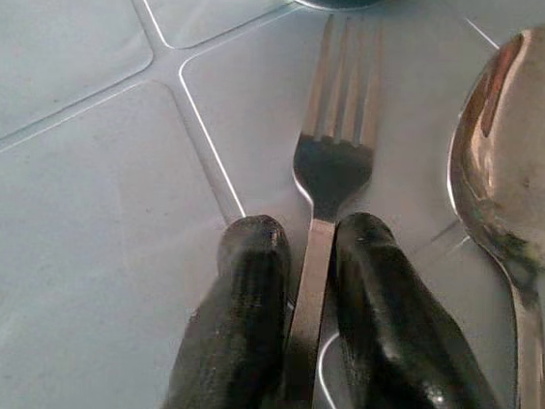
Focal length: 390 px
The fork at x=329, y=147 is how far from the surface at x=304, y=87?
=> The estimated distance from the fork at x=329, y=147 to the surface at x=304, y=87 is 2.3 cm.
Camera-to-spoon at x=528, y=158 range?
=> The picture puts the spoon at x=528, y=158 at a depth of 10.4 cm.
Depth of the surface at x=342, y=38 from the viewer?
=> Measured from the camera, the surface at x=342, y=38 is 13.2 cm away.
depth from camera for the surface at x=441, y=14
=> The depth at the surface at x=441, y=14 is 13.5 cm.
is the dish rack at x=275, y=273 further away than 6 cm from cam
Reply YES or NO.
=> The camera can't see the dish rack from here.
